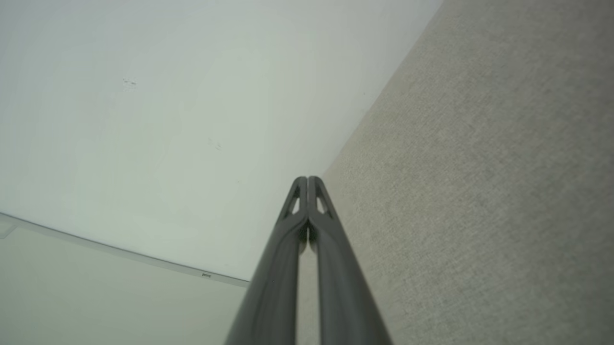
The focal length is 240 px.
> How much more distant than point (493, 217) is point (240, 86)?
42.0 cm
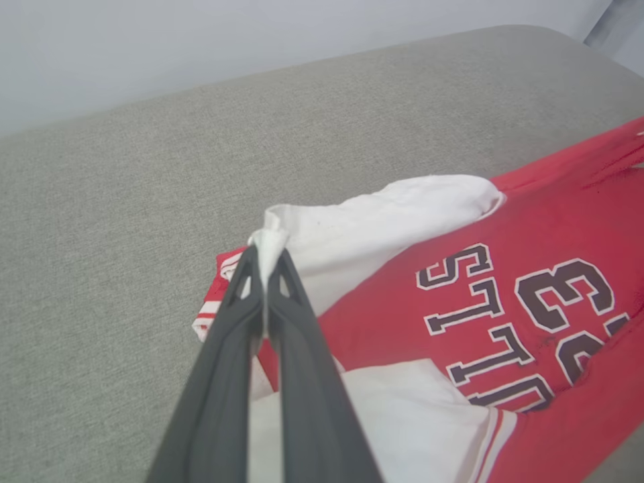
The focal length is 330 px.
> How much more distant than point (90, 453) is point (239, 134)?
15.2 cm
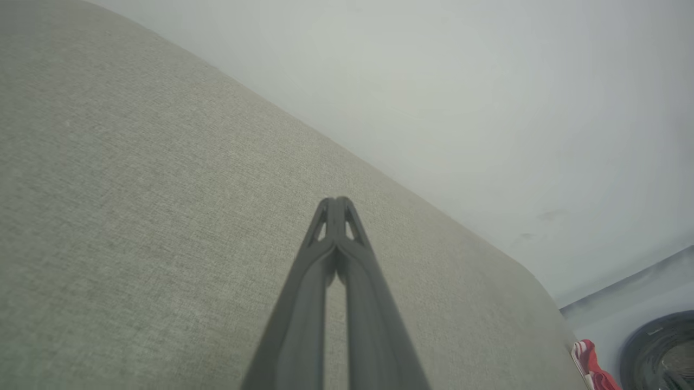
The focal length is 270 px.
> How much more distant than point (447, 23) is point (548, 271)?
41.0 cm
